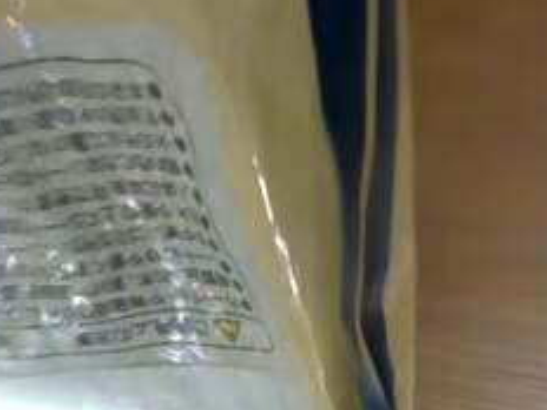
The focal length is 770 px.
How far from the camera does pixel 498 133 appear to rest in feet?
0.451

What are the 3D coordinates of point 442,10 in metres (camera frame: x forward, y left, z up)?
(0.134, -0.030, 0.034)

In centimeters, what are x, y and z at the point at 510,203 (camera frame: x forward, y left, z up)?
(14.0, -4.5, 0.0)

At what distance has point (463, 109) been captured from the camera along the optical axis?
5.42 inches

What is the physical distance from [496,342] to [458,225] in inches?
1.02

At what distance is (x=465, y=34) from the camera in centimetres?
13.5

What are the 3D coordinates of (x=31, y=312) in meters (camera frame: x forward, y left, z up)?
(0.165, 0.049, -0.022)

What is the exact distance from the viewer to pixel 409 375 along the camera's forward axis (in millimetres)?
152

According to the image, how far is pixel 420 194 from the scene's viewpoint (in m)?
0.143

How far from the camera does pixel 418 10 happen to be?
0.135 meters

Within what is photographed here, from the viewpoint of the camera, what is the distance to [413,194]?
0.469 feet

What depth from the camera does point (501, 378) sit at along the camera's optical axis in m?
0.149

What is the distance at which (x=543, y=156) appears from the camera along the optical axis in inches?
5.38
